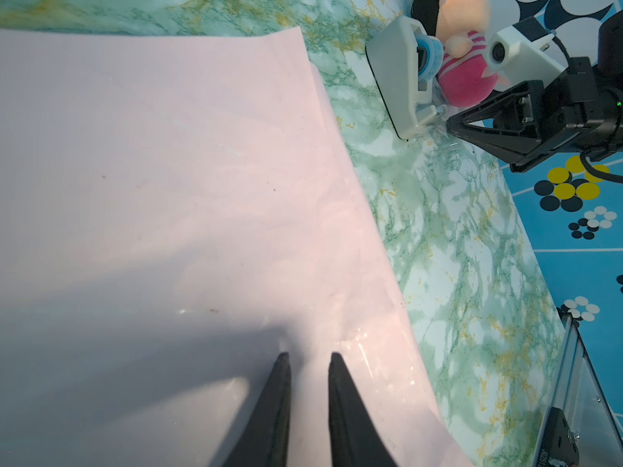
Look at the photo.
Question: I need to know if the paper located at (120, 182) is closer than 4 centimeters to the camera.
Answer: no

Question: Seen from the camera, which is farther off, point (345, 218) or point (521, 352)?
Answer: point (521, 352)

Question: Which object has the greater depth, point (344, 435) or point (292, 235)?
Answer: point (292, 235)

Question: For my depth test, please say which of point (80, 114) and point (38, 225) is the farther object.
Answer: point (80, 114)

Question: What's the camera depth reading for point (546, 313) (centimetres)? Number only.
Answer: 45.4

